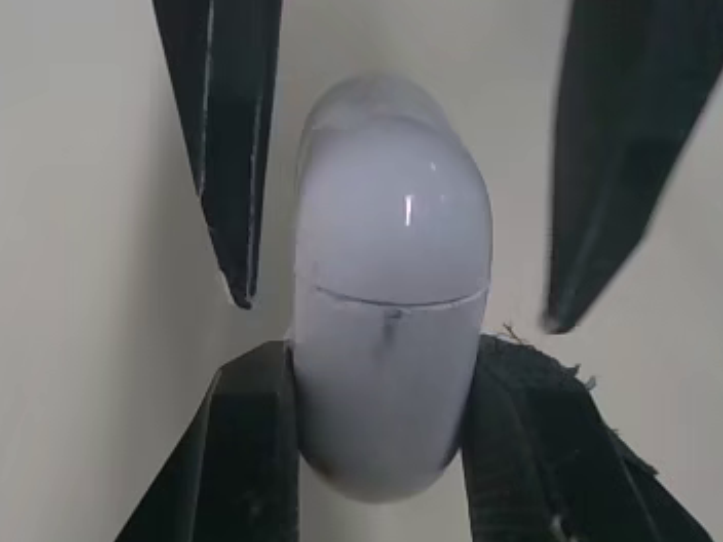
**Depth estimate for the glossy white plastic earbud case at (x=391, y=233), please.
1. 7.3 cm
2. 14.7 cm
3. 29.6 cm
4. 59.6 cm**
1.

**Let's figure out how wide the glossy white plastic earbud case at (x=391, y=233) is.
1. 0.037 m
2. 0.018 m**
2.

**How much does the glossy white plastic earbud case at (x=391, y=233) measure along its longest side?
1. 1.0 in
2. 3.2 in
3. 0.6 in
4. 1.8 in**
4.

